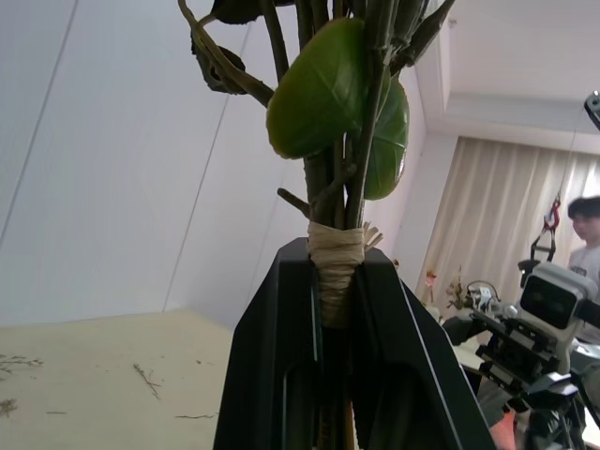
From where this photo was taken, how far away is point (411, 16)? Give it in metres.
Roughly 0.071 metres.
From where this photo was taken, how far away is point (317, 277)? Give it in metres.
Roughly 0.073 metres.
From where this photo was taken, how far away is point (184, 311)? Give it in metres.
Roughly 0.905 metres.
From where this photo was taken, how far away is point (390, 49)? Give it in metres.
Roughly 0.071 metres.
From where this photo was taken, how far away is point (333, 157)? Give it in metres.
Roughly 0.076 metres.
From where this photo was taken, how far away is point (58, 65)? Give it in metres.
Roughly 0.534 metres.
